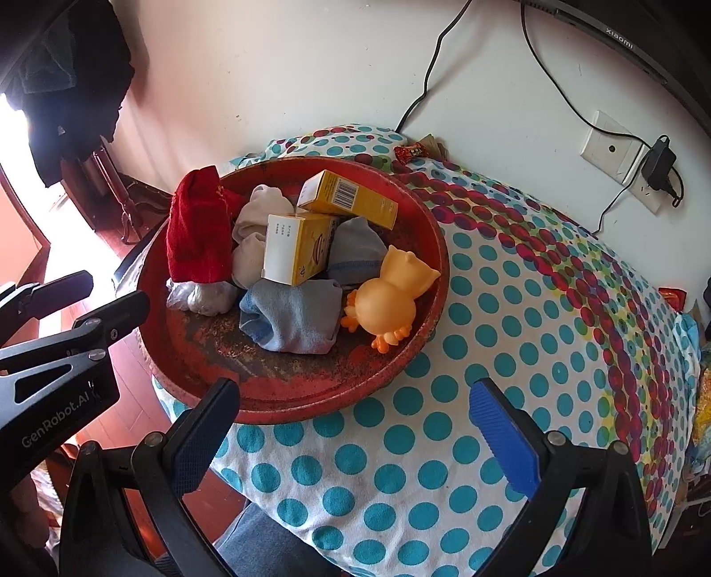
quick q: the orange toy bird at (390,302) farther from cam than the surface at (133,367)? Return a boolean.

False

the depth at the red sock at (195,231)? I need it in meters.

It's roughly 0.182 meters from the lens.

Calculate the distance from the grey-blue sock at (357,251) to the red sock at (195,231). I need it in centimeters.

Close to 13.8 centimeters.

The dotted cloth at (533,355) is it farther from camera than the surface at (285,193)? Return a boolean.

False

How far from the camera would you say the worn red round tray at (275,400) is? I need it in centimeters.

Approximately 20.5 centimeters.

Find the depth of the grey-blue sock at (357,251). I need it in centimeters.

Roughly 23.9 centimeters from the viewpoint.

